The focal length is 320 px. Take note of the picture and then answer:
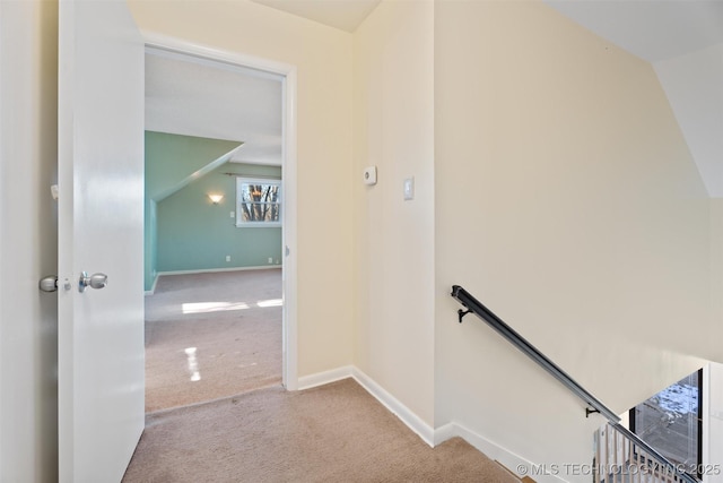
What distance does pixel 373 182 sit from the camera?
1955 millimetres

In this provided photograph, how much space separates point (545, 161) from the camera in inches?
77.3

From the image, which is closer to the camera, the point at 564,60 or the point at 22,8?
the point at 22,8

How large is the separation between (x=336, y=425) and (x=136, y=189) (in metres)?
1.52

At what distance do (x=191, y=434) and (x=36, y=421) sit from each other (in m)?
0.80

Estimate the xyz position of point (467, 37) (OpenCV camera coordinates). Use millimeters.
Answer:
(532, -1024, 1604)

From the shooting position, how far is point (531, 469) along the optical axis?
1796 mm

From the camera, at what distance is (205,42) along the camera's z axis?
178 cm

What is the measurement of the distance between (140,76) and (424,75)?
1366mm

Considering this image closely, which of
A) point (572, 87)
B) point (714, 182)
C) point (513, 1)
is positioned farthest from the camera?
point (714, 182)

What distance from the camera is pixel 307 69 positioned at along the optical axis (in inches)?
81.0

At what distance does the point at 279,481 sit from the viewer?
1.30 meters

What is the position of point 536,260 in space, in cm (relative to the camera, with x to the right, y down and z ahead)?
(106, 12, 193)

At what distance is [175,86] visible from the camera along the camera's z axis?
336 centimetres

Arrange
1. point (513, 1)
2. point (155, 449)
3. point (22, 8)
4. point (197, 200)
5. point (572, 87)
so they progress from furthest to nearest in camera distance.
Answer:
point (197, 200) > point (572, 87) > point (513, 1) > point (155, 449) > point (22, 8)

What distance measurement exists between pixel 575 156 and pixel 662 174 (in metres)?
1.42

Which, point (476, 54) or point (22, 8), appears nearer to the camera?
point (22, 8)

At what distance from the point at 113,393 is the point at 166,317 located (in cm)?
292

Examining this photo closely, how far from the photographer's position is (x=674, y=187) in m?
2.98

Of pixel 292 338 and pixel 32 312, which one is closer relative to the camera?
pixel 32 312

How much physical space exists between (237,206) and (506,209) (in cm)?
703

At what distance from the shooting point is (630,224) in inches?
103

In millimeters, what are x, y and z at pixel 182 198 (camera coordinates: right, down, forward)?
(-3925, -941, 6984)
